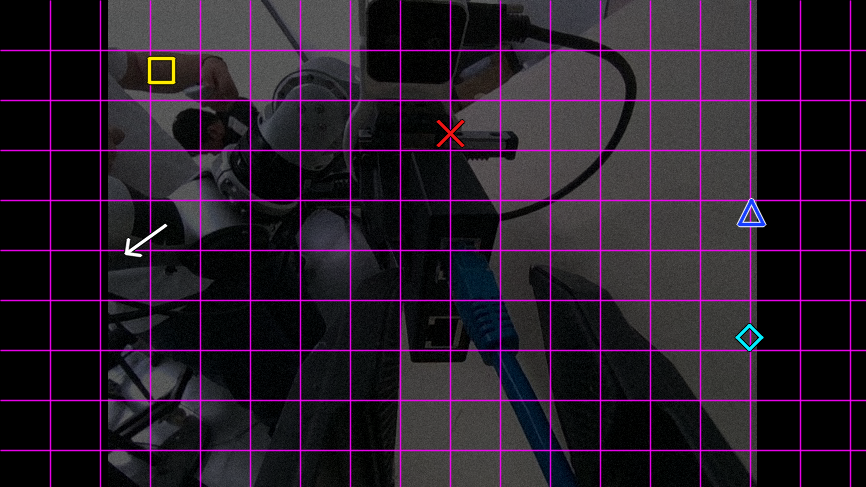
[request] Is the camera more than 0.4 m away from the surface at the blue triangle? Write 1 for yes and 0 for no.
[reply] 0
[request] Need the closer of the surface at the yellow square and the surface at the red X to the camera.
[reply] the surface at the red X
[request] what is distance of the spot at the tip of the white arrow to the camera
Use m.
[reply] 0.257 m or so.
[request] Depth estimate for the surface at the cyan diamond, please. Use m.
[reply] Maybe 0.185 m.
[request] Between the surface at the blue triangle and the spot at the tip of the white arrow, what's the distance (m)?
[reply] About 0.387 m.
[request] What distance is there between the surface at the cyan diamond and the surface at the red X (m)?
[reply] It's about 0.168 m.
